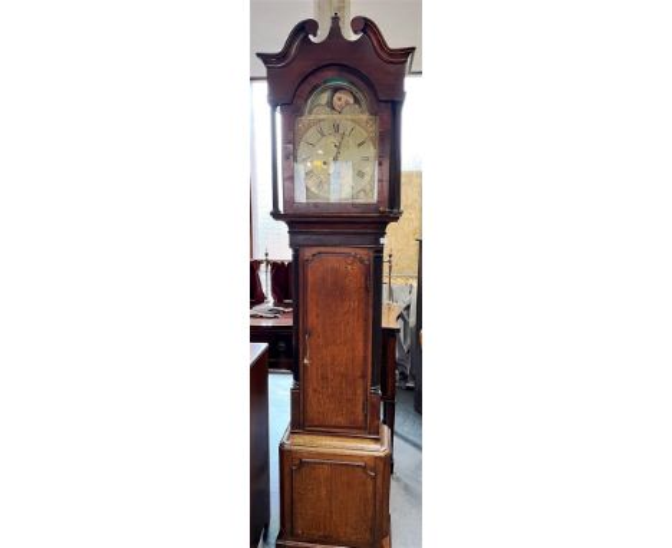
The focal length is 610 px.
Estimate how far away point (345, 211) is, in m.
2.33
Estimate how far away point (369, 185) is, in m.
2.31
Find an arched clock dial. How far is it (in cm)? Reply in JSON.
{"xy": [336, 148], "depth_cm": 228.5}
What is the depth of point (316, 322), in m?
2.42
